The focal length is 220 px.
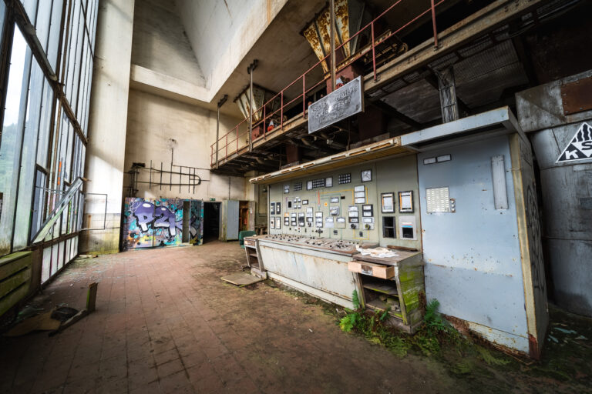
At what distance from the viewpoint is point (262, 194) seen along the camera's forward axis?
47.2 ft

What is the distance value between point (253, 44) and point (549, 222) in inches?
375

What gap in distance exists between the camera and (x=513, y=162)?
2.69m

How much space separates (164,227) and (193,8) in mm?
11451

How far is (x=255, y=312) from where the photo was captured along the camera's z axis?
12.2 ft

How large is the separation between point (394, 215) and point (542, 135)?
309cm

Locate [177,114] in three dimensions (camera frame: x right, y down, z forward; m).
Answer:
(-6.51, -4.56, 11.94)

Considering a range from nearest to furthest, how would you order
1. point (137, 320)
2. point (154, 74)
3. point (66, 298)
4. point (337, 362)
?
1. point (337, 362)
2. point (137, 320)
3. point (66, 298)
4. point (154, 74)

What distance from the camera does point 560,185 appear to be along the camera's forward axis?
3.76 metres

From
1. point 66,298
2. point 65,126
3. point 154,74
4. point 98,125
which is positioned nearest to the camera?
point 66,298

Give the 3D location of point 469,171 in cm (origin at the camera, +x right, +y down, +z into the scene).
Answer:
(243, -36, 303)

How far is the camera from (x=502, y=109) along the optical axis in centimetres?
241

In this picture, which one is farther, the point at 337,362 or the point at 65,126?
the point at 65,126

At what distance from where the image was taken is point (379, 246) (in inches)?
157

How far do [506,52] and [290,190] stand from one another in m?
5.32

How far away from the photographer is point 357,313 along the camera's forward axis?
3.30m

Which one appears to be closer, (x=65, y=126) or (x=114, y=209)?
(x=65, y=126)

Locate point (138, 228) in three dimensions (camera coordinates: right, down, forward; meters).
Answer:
(-7.17, 1.42, 9.86)

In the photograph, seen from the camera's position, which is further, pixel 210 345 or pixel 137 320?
pixel 137 320

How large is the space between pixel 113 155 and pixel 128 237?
3606 mm

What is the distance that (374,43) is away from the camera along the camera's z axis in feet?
15.4

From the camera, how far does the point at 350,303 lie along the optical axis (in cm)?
365

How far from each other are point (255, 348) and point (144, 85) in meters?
12.8
